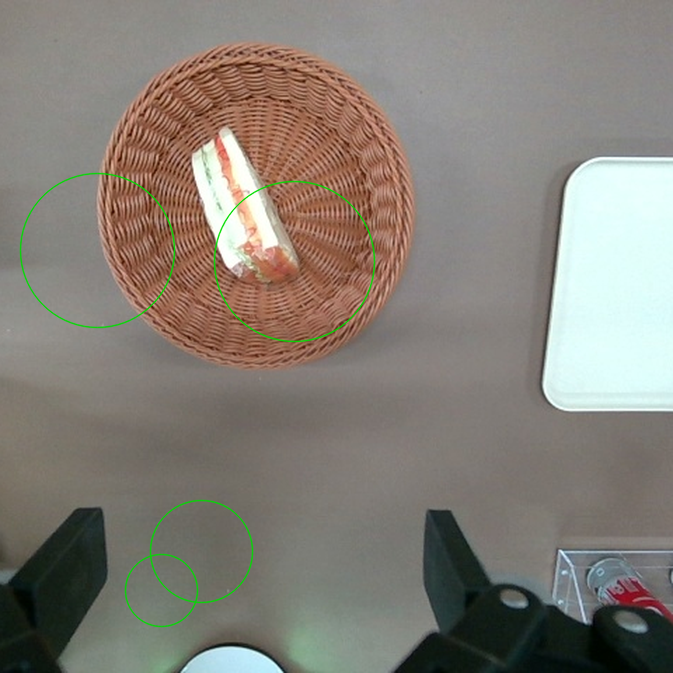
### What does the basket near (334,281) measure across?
29.0 centimeters.

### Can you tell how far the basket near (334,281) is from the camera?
55.8 centimeters.

